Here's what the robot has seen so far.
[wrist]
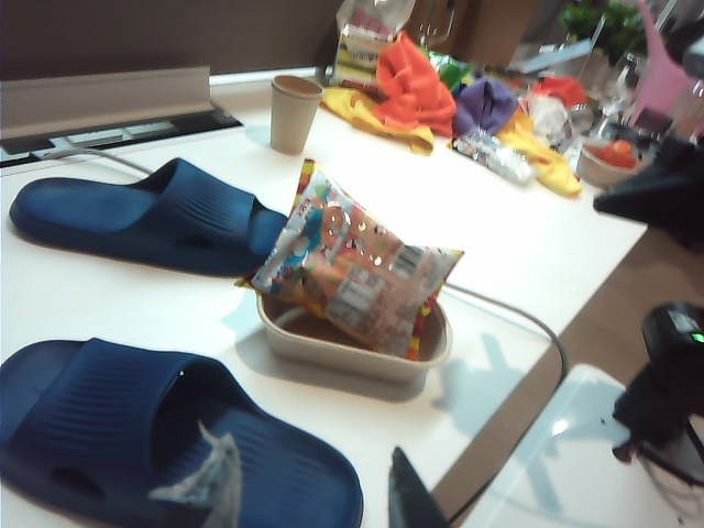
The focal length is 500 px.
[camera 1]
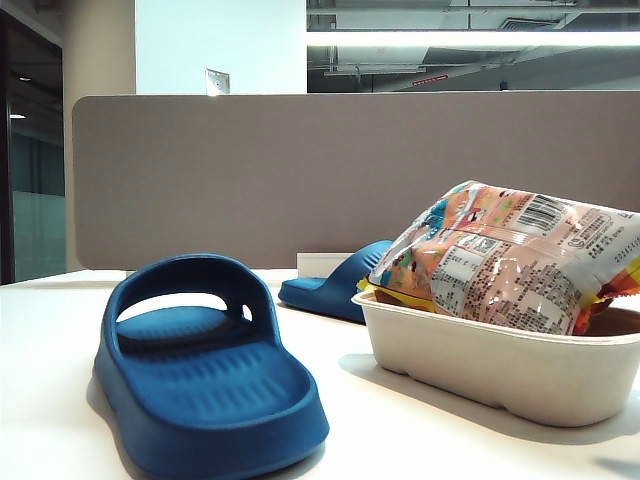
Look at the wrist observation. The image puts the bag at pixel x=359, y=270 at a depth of 44.8 centimeters.
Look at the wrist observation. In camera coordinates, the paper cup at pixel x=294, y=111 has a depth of 73.1 centimeters.
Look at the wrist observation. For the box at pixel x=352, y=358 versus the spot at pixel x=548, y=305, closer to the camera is the box at pixel x=352, y=358.
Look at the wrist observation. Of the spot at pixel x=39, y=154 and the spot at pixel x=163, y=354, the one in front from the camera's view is the spot at pixel x=163, y=354.
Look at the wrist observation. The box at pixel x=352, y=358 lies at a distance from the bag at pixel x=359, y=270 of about 7.9 centimeters.
